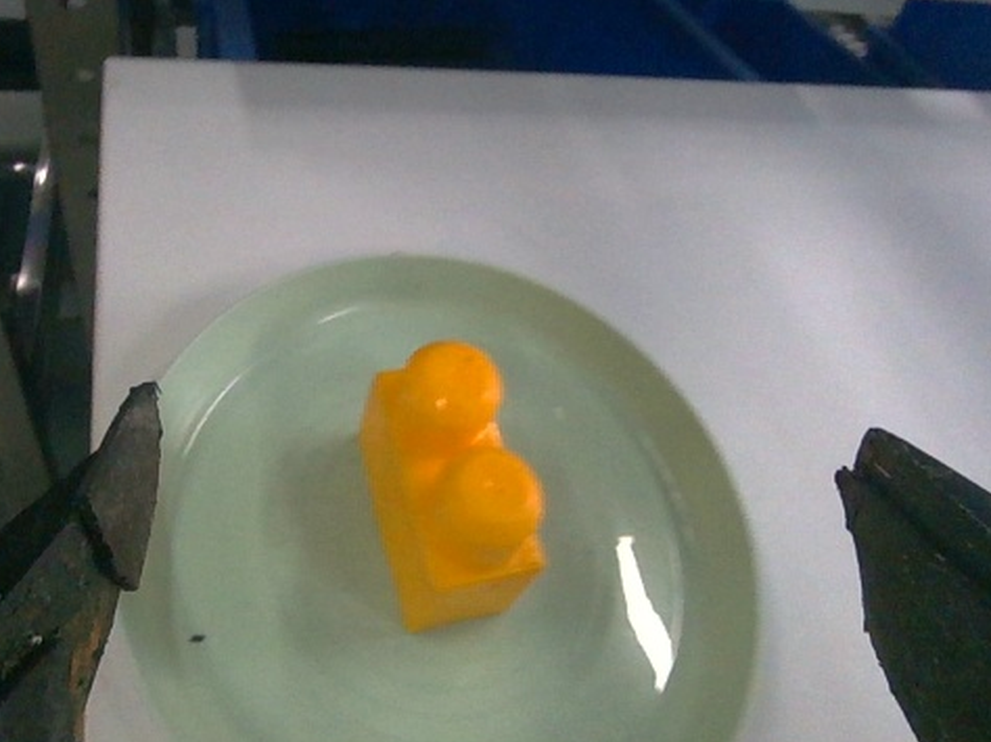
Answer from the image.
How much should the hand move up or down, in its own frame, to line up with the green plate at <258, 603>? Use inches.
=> Down 4.7 inches.
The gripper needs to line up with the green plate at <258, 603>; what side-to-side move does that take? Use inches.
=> Left 2.0 inches.
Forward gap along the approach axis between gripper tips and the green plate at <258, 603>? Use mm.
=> About 77 millimeters.
